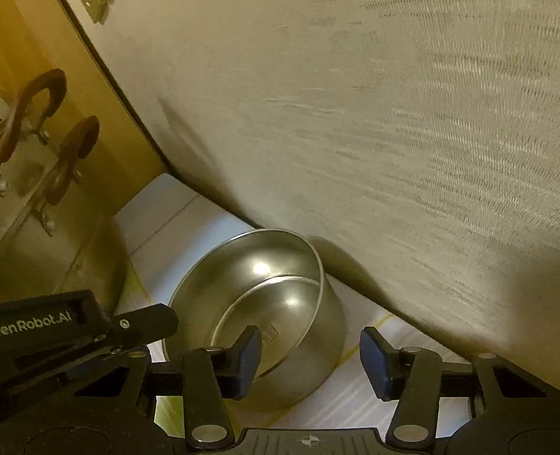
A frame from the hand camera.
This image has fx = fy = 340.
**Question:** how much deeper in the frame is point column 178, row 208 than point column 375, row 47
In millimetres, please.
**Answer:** 339

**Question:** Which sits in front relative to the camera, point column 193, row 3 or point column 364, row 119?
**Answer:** point column 364, row 119

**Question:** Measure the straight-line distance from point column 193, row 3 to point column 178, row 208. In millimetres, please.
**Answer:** 310

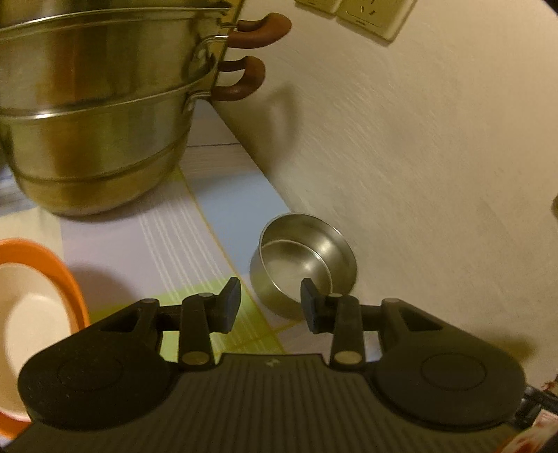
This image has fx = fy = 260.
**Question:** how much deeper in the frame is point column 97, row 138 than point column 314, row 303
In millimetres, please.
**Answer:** 62

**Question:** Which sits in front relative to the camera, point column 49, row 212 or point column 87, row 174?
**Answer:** point column 87, row 174

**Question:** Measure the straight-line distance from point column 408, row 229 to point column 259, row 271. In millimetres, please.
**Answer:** 162

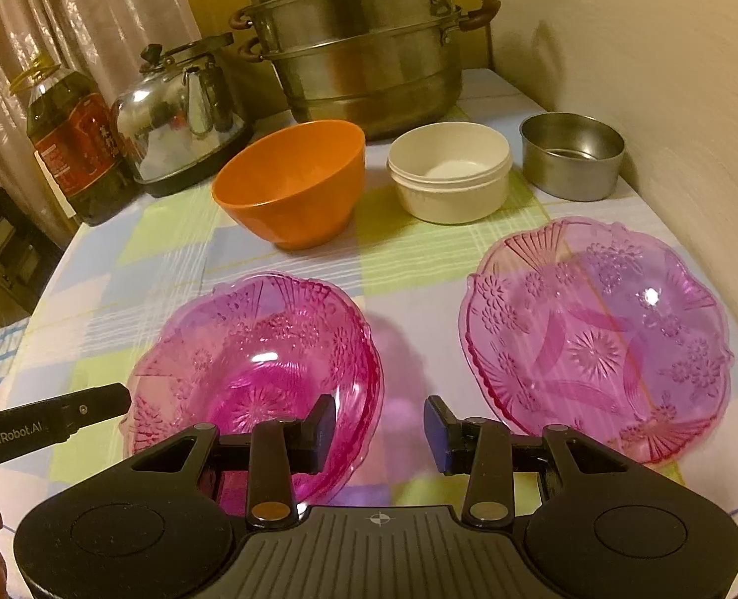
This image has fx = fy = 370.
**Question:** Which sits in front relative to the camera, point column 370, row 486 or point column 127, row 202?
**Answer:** point column 370, row 486

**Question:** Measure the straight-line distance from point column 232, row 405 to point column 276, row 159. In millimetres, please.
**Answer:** 261

